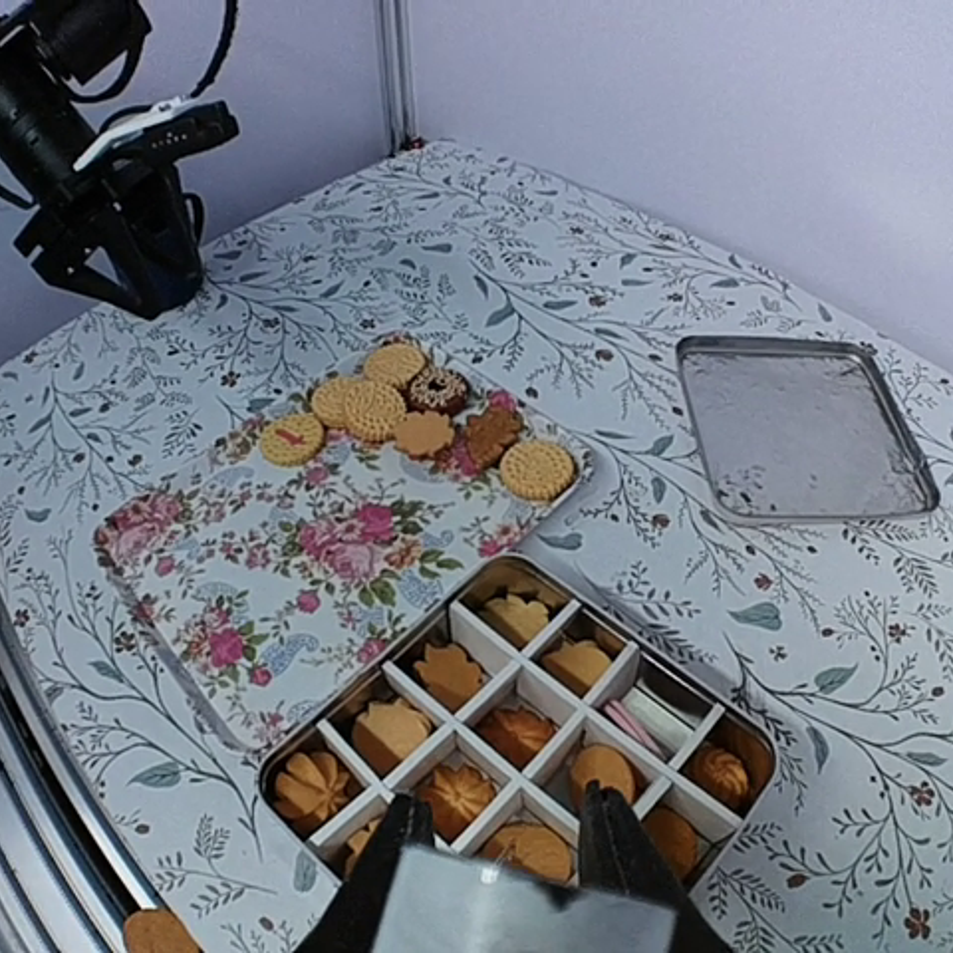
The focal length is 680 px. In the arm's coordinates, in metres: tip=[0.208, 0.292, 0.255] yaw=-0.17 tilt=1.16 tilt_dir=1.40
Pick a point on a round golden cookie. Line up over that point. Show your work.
Round golden cookie: pixel (539, 467)
Spot straight below the gripper: (513, 918)
Offset right in the image ≈ 0.023 m
Offset up in the image ≈ 0.272 m
Image right, in the arm's axes = (cos(yaw), sin(yaw)) = (cos(-0.17), sin(-0.17)) = (0.986, -0.169)
Image up, in the arm's axes = (-sin(yaw), cos(yaw)) = (0.169, 0.986)
Move = offset right × image right + offset up × image up = 0.023 × (0.986, -0.169) + 0.272 × (0.169, 0.986) = (0.069, 0.264) m
Goal = tip + move = (0.208, 0.292) + (0.069, 0.264) = (0.277, 0.556) m
Length of the move = √(0.069² + 0.264²) = 0.273 m
Lined up before moving (within 0.02 m)? 0.273 ≥ 0.02, so no
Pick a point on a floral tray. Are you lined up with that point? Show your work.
Floral tray: pixel (269, 576)
Spot straight below the gripper: (513, 918)
Offset right in the image ≈ -0.146 m
Offset up in the image ≈ 0.196 m
Image right, in the arm's axes = (cos(yaw), sin(yaw)) = (cos(-0.17), sin(-0.17)) = (0.986, -0.169)
Image up, in the arm's axes = (-sin(yaw), cos(yaw)) = (0.169, 0.986)
Move = offset right × image right + offset up × image up = -0.146 × (0.986, -0.169) + 0.196 × (0.169, 0.986) = (-0.111, 0.218) m
Goal = tip + move = (0.208, 0.292) + (-0.111, 0.218) = (0.097, 0.510) m
Length of the move = √((-0.111)² + 0.218²) = 0.245 m
Lined up (within 0.02 m)? 0.245 ≥ 0.02, so no
